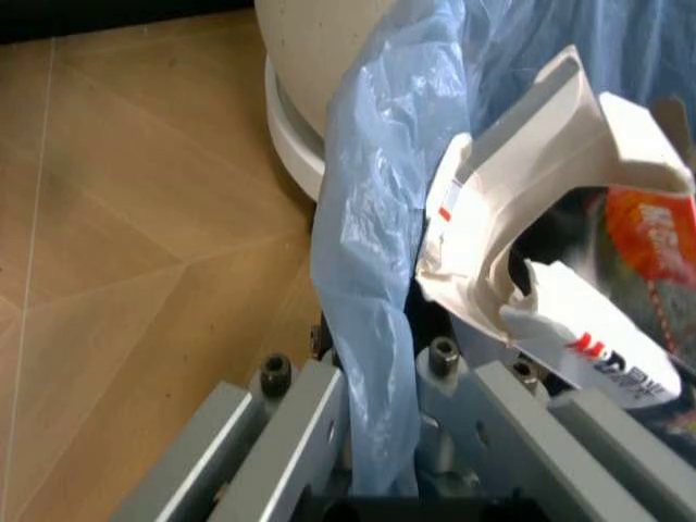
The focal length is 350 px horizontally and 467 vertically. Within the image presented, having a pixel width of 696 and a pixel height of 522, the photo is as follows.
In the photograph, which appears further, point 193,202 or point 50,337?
point 193,202

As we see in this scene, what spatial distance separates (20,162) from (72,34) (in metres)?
0.244

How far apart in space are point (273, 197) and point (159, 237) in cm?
17.1

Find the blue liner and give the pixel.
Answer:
[370, 327]

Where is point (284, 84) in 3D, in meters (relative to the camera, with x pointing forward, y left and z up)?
(0.412, 0.071, 0.157)

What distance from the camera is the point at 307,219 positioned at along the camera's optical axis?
0.544 m

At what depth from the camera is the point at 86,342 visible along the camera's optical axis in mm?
443

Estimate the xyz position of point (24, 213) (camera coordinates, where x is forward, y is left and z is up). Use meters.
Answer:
(0.509, 0.467, 0.054)

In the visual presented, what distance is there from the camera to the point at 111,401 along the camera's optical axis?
418 millimetres

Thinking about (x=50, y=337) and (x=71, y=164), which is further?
(x=71, y=164)

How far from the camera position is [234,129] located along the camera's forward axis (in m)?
0.605

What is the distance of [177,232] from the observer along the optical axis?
0.517m

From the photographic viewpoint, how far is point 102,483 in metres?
0.385

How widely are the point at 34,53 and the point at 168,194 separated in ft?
1.231

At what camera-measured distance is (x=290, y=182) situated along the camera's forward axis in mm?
570

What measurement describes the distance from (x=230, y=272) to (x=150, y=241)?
0.123m

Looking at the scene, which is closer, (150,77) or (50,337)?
(50,337)

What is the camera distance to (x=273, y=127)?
1.634ft
